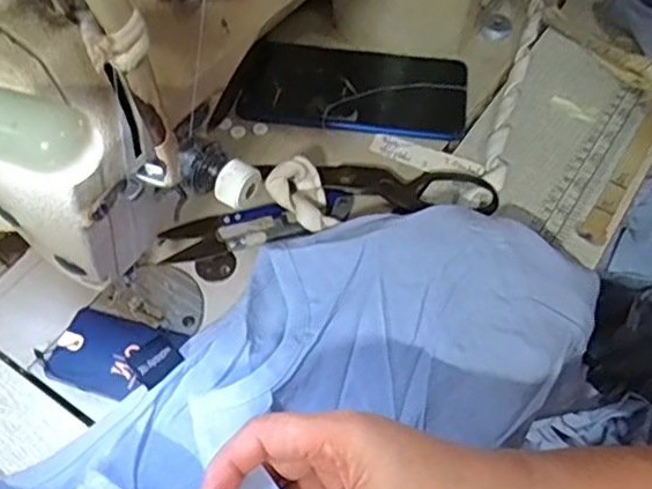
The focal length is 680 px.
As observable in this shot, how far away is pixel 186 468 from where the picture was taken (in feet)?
1.118

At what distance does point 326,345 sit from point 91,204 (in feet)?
0.529

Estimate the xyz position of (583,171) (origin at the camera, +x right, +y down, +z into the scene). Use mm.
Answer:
(167, -47, 452)

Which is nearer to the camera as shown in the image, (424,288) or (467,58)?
(424,288)

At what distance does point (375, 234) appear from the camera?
392 mm

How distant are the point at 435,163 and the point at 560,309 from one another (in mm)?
127

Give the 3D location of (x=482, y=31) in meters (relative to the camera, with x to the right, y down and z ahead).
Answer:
(0.118, -0.161, 0.526)

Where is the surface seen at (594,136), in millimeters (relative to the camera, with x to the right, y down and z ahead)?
(182, -73, 474)

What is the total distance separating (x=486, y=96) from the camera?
490 mm

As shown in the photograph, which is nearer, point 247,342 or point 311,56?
point 247,342

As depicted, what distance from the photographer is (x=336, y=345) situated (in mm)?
368

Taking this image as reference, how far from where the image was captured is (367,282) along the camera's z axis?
0.385m

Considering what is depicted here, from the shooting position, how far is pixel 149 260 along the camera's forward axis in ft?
1.353

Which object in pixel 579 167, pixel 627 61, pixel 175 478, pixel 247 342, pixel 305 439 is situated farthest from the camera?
pixel 627 61

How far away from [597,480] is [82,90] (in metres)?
0.250

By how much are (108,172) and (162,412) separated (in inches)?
6.23

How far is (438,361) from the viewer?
36.6cm

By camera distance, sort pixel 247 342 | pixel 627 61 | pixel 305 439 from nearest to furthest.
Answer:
pixel 305 439
pixel 247 342
pixel 627 61

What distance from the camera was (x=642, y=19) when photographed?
512mm

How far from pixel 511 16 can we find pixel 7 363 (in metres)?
0.441

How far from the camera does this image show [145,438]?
346mm

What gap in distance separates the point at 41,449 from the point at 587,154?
1.244ft

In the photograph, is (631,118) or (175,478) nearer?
(175,478)
